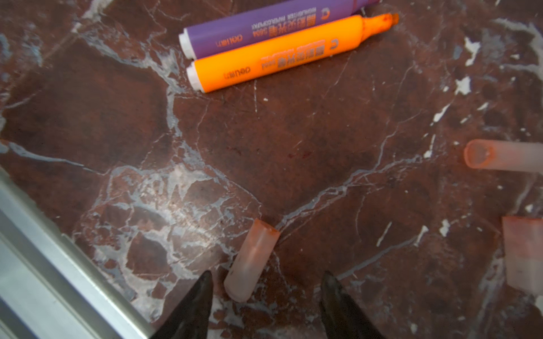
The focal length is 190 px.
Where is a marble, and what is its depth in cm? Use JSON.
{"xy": [293, 132], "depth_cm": 11.3}
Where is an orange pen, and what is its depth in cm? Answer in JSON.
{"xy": [273, 56], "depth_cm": 10.3}
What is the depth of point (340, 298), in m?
0.07
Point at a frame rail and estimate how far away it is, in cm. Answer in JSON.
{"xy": [58, 249], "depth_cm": 10.7}
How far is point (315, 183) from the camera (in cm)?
11.1
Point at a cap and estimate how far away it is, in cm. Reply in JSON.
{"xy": [252, 261], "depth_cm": 9.6}
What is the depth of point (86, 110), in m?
0.11
